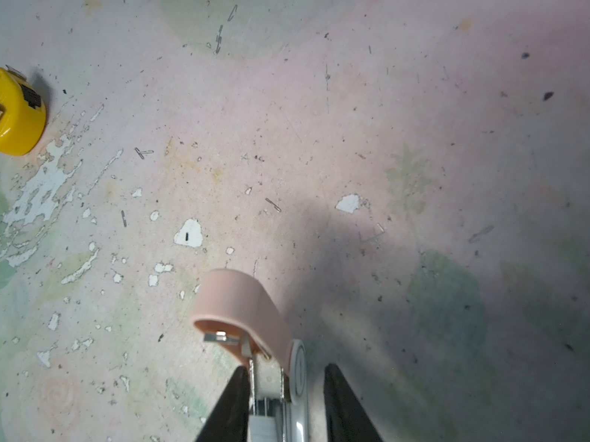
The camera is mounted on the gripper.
If a tool sweeps the stapler seen at <240, 310> rightward in the camera image, does the stapler seen at <240, 310> get closer to the yellow tape measure seen at <9, 112>?
Answer:
no
With y measured downward from the top of the image, whose center has the higher y number, the stapler seen at <240, 310> or the yellow tape measure seen at <9, 112>?
Answer:
the stapler
With the camera turning leftward, would whatever is at the centre of the current view leave the shot earlier or later than the yellow tape measure seen at <9, 112>?
Answer:
earlier
